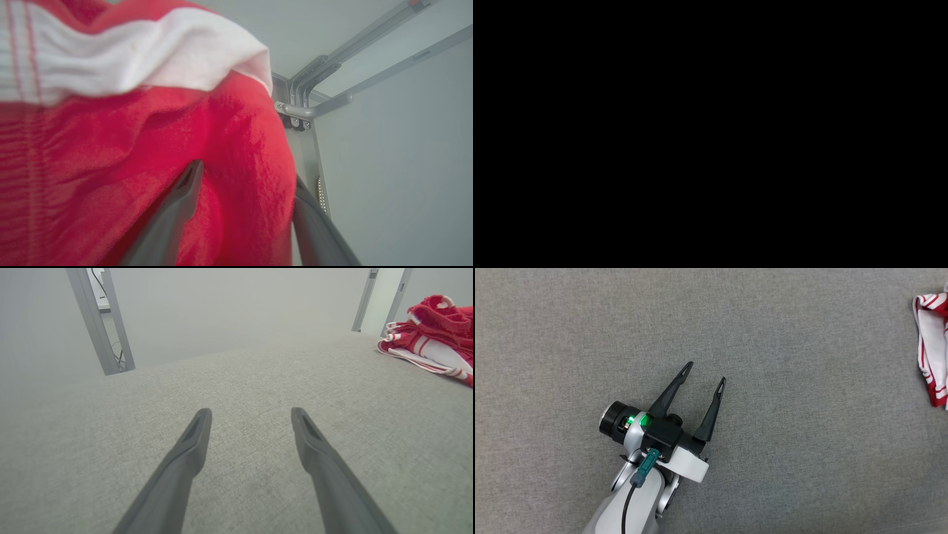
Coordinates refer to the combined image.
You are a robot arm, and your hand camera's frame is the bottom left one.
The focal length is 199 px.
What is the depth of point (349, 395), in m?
0.21
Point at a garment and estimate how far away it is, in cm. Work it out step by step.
Position in the image: (454, 337)
Edge pixels: (439, 374), (464, 307)
Apparent size = √((464 − 439)² + (374 − 307)²) = 72 px
Physical size ≈ 9.9 cm
Depth = focal length × physical size ÷ apparent size = 199 × 9.9 ÷ 72 = 27.4 cm
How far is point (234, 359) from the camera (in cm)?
29.6
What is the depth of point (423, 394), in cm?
22.8
